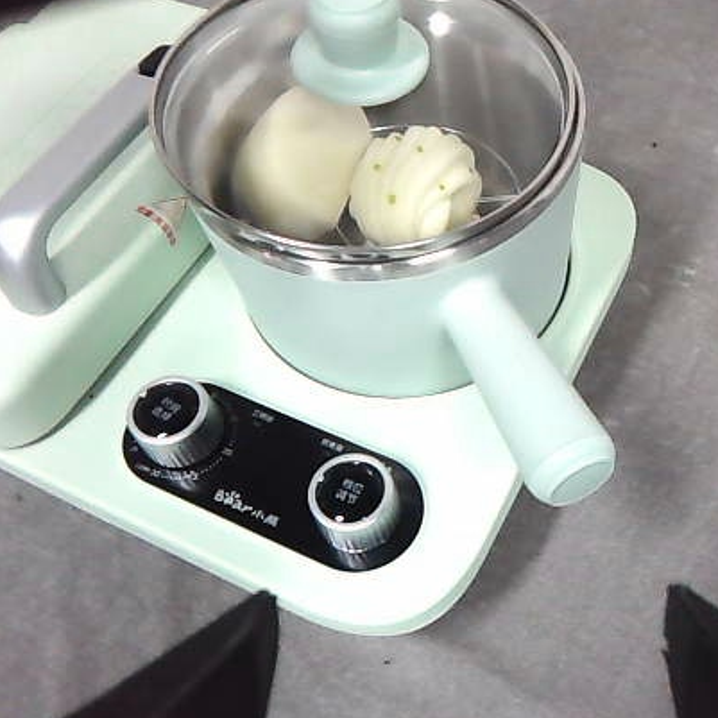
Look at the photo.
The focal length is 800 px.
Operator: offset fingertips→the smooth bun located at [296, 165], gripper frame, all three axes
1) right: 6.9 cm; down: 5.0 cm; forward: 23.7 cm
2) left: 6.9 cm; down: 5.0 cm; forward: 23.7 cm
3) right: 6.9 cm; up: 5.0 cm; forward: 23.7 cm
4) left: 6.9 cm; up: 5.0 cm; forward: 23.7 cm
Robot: 4)
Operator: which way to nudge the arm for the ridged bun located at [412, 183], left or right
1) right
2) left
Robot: 2)
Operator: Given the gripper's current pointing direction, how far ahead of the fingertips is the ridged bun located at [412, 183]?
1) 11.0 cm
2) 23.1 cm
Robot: 2)
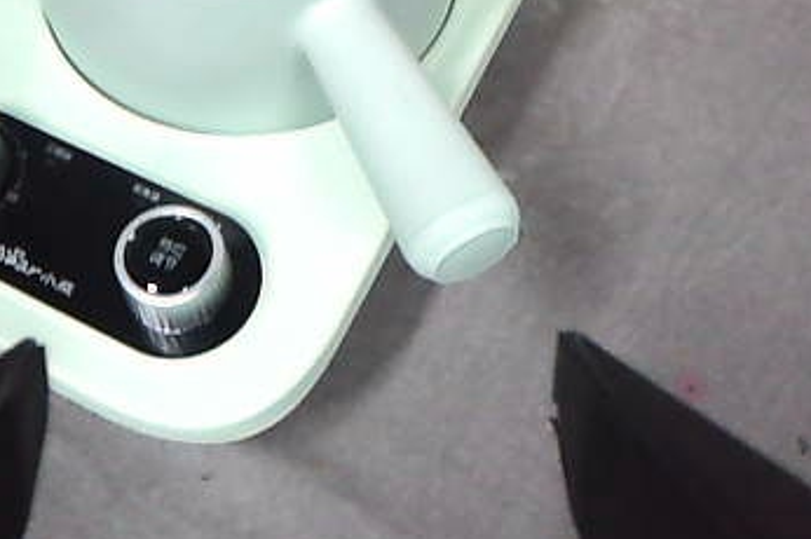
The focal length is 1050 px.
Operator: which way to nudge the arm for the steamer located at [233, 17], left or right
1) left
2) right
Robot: 1)
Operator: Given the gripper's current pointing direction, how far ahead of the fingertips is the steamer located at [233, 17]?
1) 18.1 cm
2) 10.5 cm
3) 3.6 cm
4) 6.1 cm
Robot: 1)
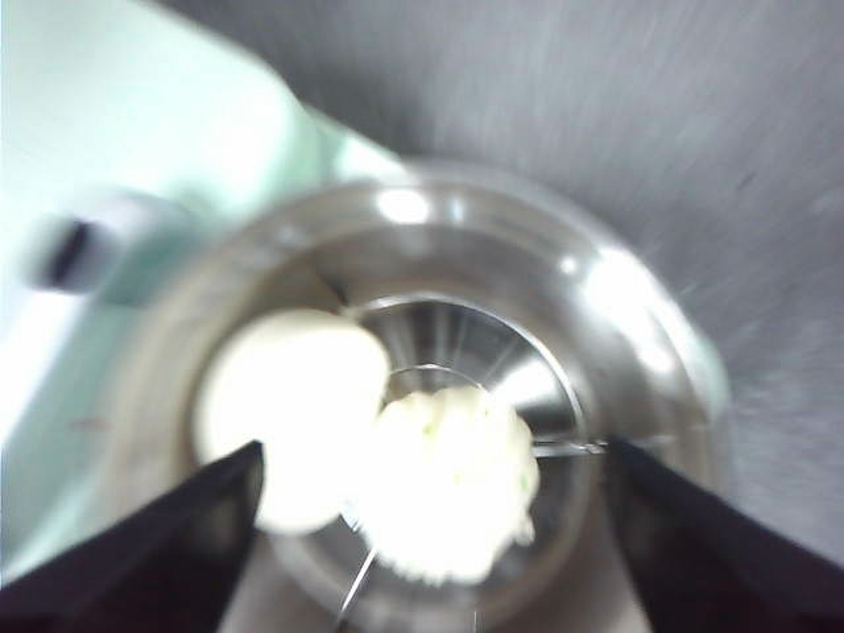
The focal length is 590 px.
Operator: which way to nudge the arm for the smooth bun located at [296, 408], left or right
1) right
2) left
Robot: 2)
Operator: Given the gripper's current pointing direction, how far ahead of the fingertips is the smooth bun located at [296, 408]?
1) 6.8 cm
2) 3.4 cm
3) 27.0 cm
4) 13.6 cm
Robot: 2)
